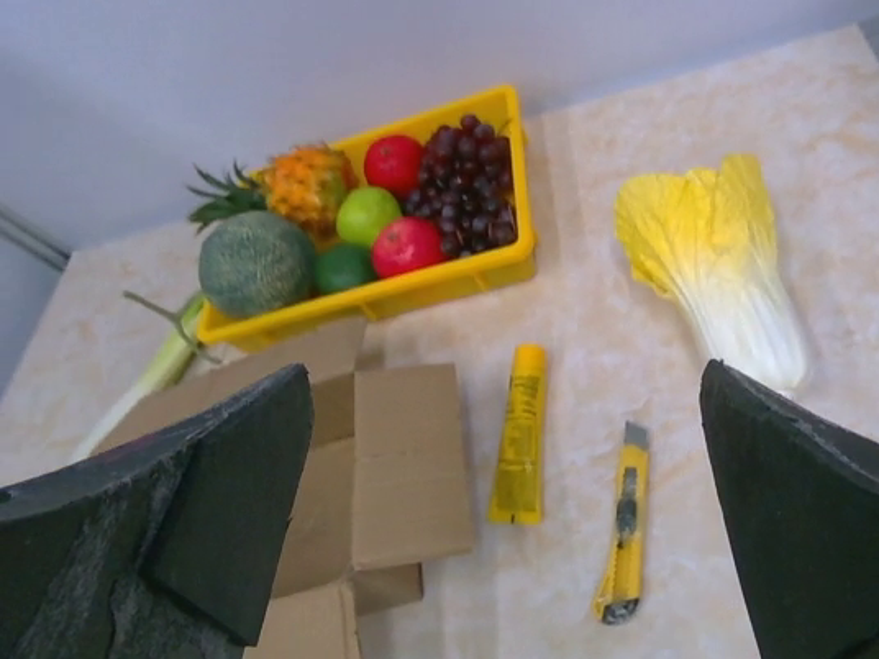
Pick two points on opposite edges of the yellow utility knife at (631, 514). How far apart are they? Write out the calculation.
Actual size ≈ 14.5 cm
Endpoints: (612, 625), (647, 430)
Size in the image = √((647 - 612)² + (625 - 430)²) = 198 px
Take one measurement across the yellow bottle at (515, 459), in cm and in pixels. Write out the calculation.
Actual size ≈ 14.9 cm
Endpoints: (514, 523), (519, 346)
Size in the image = √((519 - 514)² + (523 - 346)²) = 177 px
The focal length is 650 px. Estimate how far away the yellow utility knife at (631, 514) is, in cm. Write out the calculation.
Distance from the camera = focal length · actual size / size in the image = 650 · 14.5 / 198 = 47.6 cm
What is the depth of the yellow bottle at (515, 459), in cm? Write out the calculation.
Distance from the camera = focal length · actual size / size in the image = 650 · 14.9 / 177 = 54.7 cm
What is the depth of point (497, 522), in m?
0.516
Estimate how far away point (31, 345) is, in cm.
87.1
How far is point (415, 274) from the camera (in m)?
0.611
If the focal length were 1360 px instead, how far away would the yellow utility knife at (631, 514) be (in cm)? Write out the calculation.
Distance from the camera = focal length · actual size / size in the image = 1360 · 14.5 / 198 = 99.6 cm
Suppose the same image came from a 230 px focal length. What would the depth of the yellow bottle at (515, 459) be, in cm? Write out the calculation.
Distance from the camera = focal length · actual size / size in the image = 230 · 14.9 / 177 = 19.4 cm
